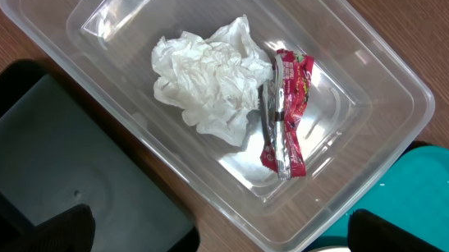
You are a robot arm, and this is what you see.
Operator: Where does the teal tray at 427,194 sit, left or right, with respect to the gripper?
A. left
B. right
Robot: B
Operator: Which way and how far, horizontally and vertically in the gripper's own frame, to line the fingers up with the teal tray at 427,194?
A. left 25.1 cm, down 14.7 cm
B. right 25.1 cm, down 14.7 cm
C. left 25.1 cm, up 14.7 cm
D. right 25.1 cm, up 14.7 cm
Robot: B
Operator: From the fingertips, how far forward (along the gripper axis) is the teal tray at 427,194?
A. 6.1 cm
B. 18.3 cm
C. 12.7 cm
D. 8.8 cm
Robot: B
